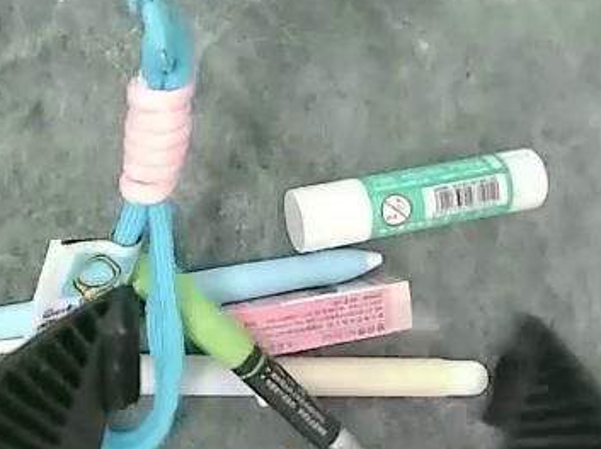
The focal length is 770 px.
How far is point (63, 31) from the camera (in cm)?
22.9
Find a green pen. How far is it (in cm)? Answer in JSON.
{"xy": [288, 405], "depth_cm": 23.5}
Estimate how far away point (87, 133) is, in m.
0.232
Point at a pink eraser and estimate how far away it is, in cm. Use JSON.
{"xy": [322, 317], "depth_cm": 23.4}
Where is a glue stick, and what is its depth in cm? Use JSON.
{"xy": [416, 198], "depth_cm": 23.6}
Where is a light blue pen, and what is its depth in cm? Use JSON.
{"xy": [211, 284], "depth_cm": 23.3}
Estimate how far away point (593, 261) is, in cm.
26.3
